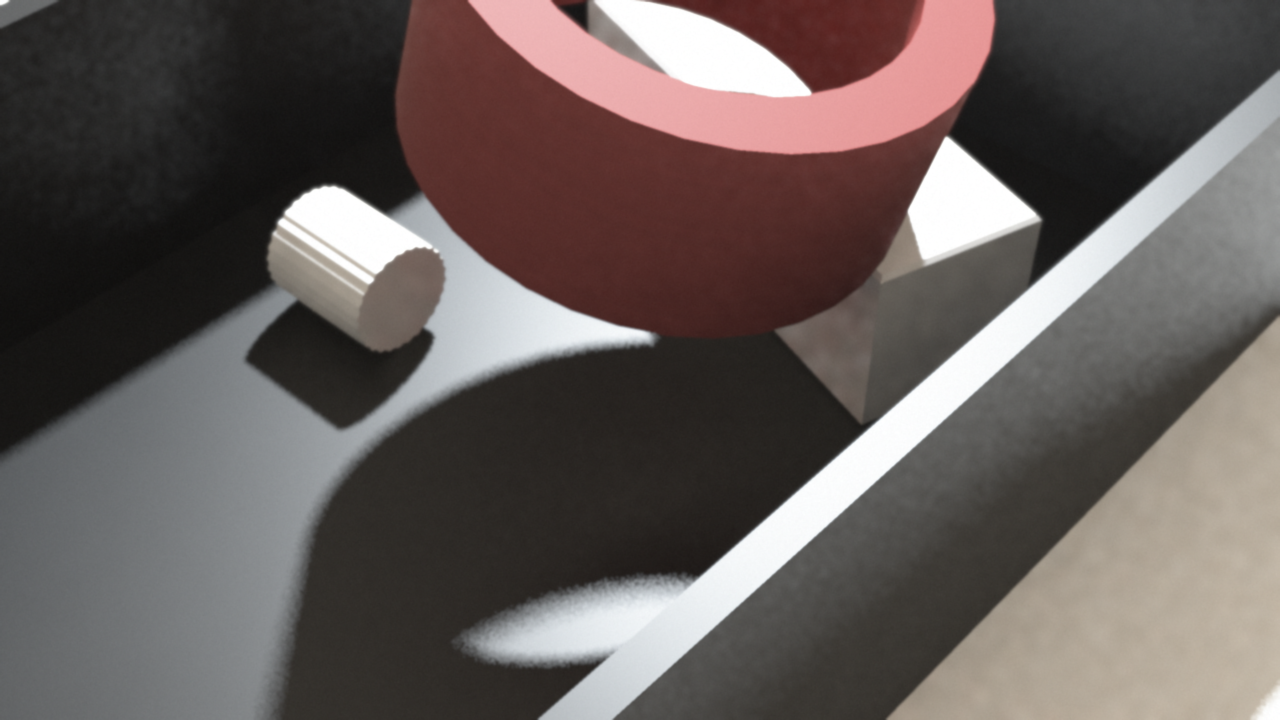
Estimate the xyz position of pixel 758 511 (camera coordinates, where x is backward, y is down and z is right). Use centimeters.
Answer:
(-36.0, 3.0, 2.3)

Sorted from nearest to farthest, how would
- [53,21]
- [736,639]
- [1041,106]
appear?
[736,639], [53,21], [1041,106]

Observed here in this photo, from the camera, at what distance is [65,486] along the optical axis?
362 millimetres

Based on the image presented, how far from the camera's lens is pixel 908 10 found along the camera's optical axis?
33.7 cm

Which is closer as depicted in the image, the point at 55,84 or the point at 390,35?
the point at 55,84

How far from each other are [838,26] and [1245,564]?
5.16 inches

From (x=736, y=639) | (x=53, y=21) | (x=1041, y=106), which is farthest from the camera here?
(x=1041, y=106)

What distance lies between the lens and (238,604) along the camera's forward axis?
34.2 centimetres

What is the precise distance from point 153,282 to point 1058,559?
7.98 inches

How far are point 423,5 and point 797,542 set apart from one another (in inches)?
4.78

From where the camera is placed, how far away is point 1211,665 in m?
0.338

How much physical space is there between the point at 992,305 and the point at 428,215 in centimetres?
13.3

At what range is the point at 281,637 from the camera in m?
0.336

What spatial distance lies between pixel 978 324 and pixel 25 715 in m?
0.197

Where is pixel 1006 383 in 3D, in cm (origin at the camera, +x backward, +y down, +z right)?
(-29.1, 0.4, 5.8)

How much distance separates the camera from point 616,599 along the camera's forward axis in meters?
0.343

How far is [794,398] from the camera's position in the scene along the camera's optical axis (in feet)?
1.255

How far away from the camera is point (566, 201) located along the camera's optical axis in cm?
30.9

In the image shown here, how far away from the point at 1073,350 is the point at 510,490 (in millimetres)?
115

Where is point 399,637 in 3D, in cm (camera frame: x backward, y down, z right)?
(-33.6, 5.1, -4.4)

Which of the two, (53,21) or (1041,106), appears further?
(1041,106)

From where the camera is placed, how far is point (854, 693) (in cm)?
30.8

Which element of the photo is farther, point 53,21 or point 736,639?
point 53,21
